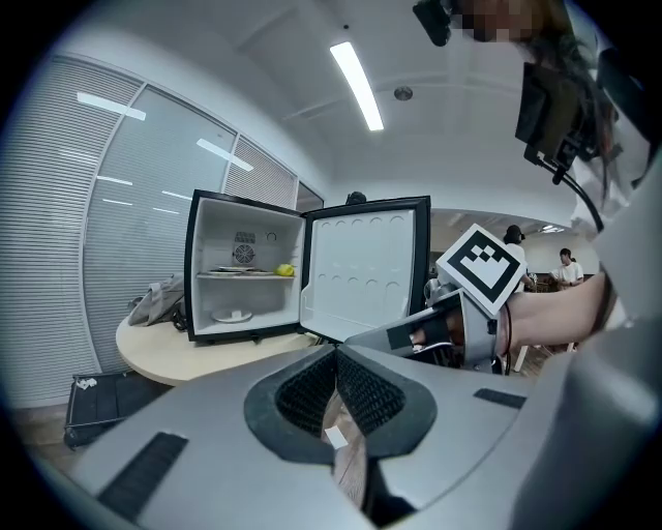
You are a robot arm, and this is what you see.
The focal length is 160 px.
From the camera, pixel (294,151) is more distant than pixel (448,288) by 2023 millimeters.
Between pixel (203,173) and the fridge at pixel (243,271), the greater distance from the camera belongs to pixel (203,173).
Pixel (297,252) is at a depth of 620 millimeters.
Seen from the camera, pixel (331,367) lies at a depth of 95 millimeters.
